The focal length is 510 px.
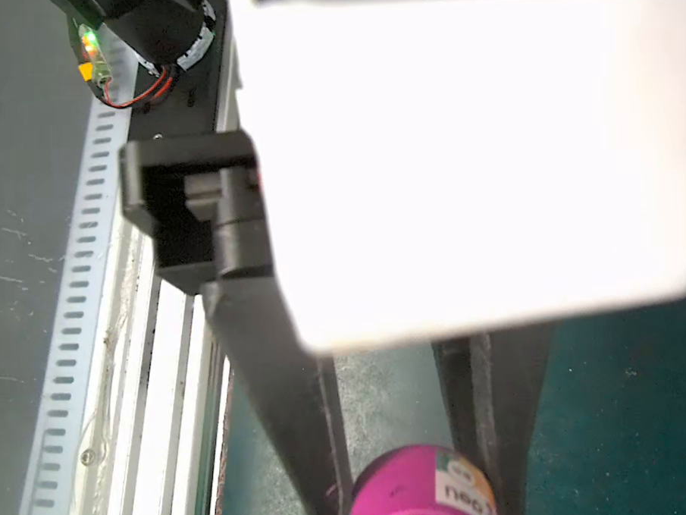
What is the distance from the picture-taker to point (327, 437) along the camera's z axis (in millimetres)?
105

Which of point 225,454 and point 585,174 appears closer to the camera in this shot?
point 585,174

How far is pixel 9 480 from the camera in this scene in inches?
15.80

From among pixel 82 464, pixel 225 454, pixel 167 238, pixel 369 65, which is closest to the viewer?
pixel 369 65

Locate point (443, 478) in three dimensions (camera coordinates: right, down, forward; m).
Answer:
(0.020, 0.040, 0.095)

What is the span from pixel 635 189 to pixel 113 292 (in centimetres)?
42.0

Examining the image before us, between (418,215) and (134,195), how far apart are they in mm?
84

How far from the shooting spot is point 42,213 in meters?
0.462

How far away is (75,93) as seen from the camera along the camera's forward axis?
1.603ft

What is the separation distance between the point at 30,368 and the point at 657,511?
1.446 ft

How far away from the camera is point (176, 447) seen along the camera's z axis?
36.5 centimetres

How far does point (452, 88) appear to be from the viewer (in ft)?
0.130

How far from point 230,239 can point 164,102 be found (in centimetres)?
35.9

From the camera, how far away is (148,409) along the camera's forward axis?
14.79 inches

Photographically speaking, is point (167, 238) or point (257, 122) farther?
point (167, 238)

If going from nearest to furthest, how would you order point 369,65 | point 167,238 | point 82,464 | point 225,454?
1. point 369,65
2. point 167,238
3. point 225,454
4. point 82,464

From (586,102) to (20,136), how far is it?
1.813ft

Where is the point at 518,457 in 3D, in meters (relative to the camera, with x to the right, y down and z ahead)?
(0.039, 0.041, 0.107)

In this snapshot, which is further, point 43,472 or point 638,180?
point 43,472

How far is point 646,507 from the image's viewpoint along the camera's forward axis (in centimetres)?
25.1

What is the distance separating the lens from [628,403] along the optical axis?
0.875ft

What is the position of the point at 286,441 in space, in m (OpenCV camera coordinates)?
(-0.011, 0.035, 0.106)

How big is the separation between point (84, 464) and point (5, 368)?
0.108 meters
